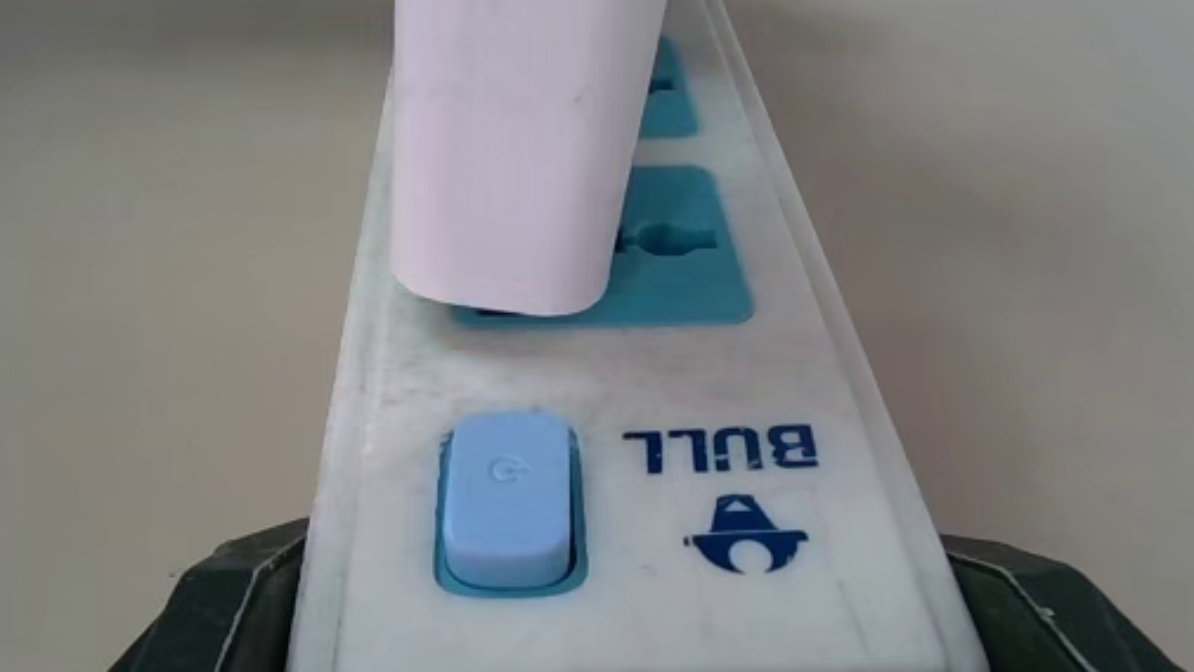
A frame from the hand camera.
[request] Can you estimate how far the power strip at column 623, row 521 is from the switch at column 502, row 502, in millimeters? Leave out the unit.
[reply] 11
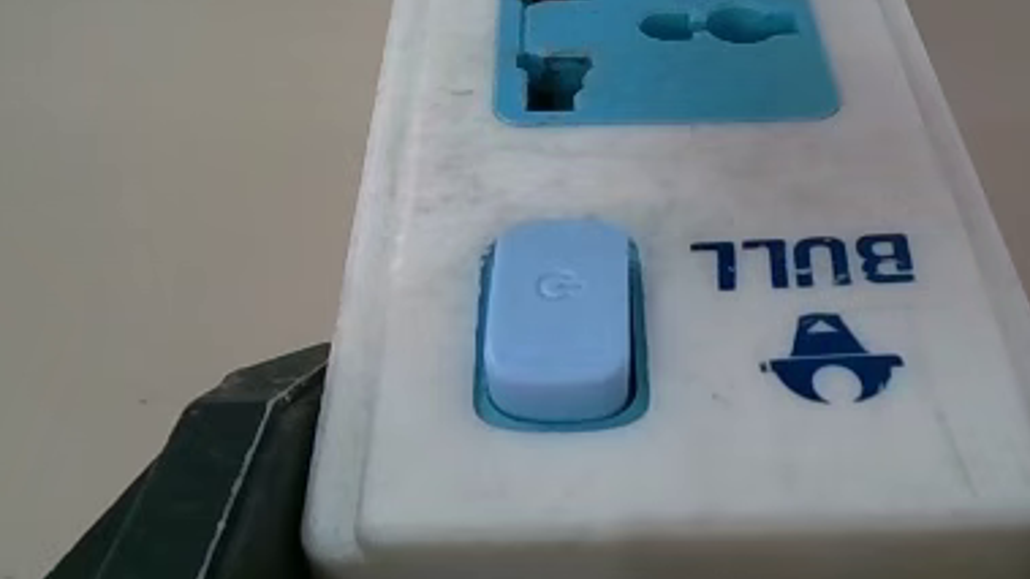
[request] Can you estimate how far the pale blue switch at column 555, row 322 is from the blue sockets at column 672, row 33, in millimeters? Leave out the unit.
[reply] 45
